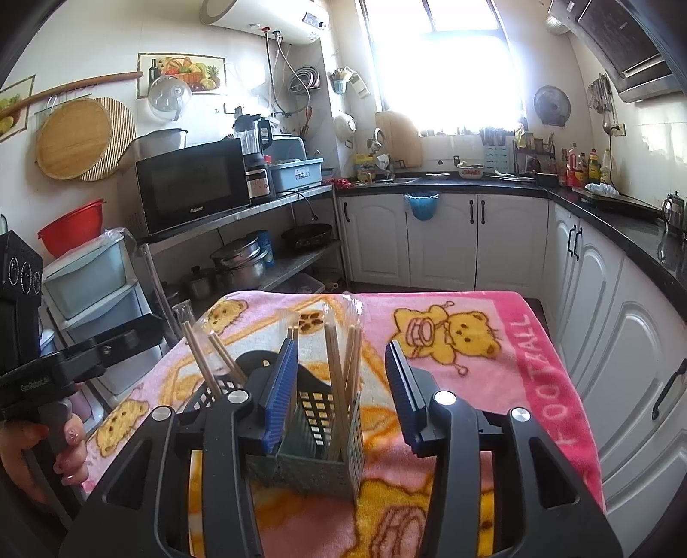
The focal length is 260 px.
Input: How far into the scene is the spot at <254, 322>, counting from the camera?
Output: 23.4 in.
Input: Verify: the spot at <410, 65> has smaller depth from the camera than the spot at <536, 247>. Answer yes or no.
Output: No.
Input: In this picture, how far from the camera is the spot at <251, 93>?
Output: 51.0 in.
